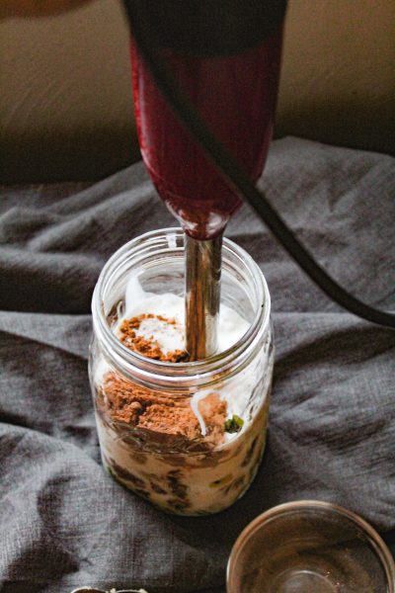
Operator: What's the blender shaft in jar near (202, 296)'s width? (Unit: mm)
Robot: 17 millimetres
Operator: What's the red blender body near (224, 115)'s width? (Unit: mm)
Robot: 57 millimetres
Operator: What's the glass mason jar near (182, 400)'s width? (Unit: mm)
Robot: 94 millimetres
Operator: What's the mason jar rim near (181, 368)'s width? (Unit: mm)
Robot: 88 millimetres
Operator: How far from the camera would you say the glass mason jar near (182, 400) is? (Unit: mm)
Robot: 618 millimetres
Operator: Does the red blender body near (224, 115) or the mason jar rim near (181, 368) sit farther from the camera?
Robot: The mason jar rim
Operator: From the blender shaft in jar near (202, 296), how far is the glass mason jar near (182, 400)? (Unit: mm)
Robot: 60 millimetres
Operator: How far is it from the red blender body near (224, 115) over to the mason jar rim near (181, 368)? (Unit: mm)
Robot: 153 millimetres
